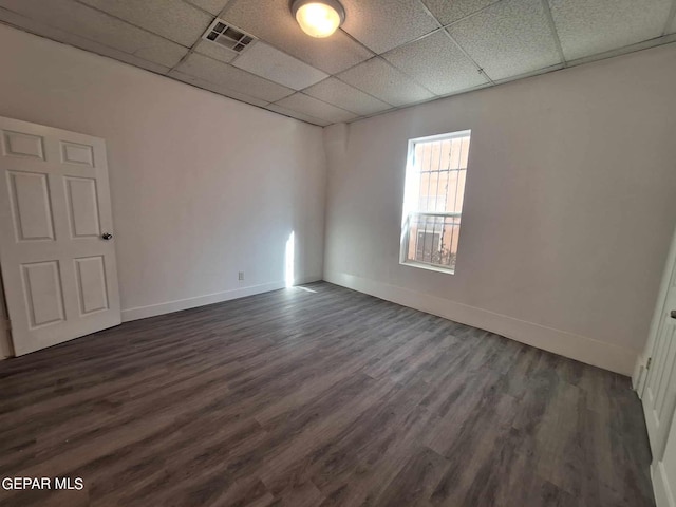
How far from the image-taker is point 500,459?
1.55 metres

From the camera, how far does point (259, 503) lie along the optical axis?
1.27m

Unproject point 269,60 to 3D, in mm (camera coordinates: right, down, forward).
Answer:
(-657, -1858, 2645)

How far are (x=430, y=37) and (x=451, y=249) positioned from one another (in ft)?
7.71

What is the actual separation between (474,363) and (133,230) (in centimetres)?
381

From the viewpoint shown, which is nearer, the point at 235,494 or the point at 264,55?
the point at 235,494

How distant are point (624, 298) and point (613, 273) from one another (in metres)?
0.23

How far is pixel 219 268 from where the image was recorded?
3850mm

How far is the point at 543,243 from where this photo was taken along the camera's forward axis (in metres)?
2.79

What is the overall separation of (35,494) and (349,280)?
12.8 ft

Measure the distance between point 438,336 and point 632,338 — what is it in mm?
1591

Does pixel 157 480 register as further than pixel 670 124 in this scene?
No

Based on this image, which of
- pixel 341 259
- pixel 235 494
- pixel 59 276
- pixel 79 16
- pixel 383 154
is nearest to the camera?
pixel 235 494

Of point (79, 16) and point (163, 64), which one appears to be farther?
point (163, 64)

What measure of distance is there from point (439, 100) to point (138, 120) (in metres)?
3.49

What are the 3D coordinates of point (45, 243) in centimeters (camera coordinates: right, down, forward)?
(-259, -9, 244)

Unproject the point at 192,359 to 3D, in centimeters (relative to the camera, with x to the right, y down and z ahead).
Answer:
(-128, 93, 241)

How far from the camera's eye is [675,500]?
120 centimetres

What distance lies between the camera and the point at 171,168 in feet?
10.7

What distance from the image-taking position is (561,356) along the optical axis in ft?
8.85

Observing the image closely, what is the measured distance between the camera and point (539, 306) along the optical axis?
285cm

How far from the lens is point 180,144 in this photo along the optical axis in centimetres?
329

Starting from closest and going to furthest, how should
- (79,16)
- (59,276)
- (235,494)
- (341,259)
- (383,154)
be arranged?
(235,494)
(79,16)
(59,276)
(383,154)
(341,259)
